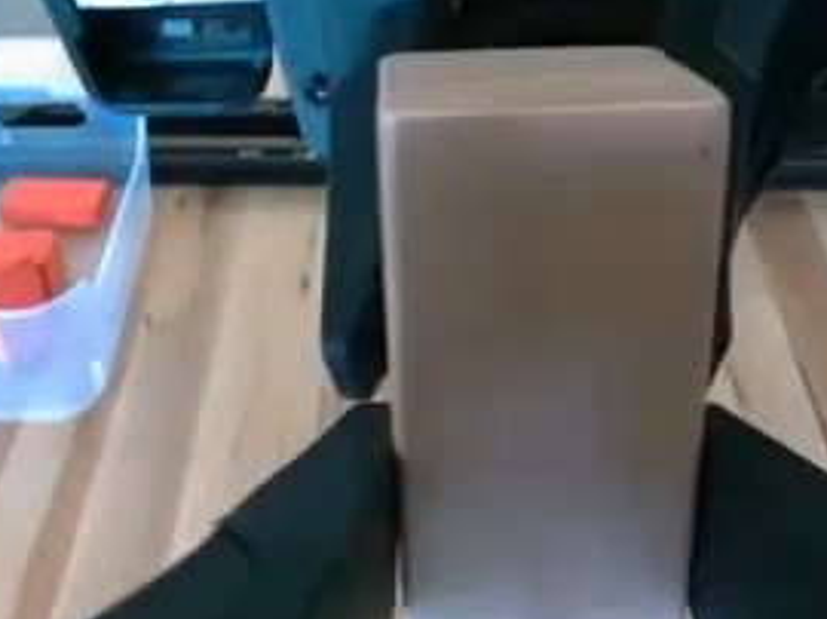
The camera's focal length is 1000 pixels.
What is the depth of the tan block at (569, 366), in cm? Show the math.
Physical size ≈ 2.8 cm
Edge pixels: (390, 372), (709, 363)
Size in the image = √((709 - 390)² + (372 - 363)²) = 319 px
Depth = focal length × physical size / size in the image = 1000 × 2.8 / 319 = 8.8 cm
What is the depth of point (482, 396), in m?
0.09
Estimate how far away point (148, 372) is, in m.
0.52
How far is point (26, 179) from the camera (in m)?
0.61
